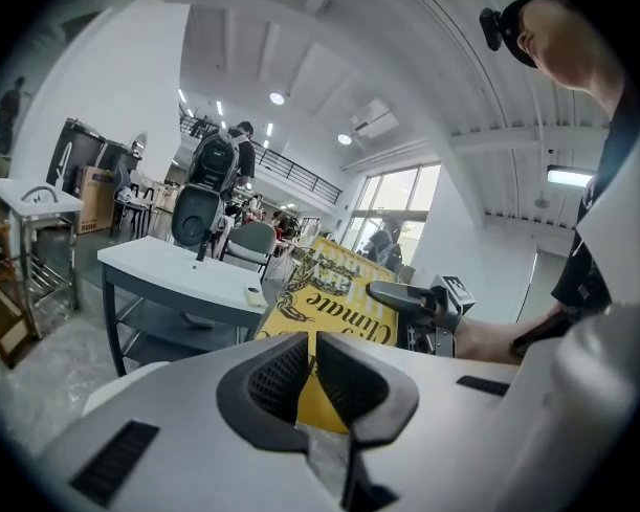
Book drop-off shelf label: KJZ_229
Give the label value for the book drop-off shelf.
KJZ_229
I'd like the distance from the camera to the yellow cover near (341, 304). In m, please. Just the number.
0.193
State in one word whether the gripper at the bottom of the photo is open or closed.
Open
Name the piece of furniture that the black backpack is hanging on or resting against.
A chair
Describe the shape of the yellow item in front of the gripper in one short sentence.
It is flat and rectangular.
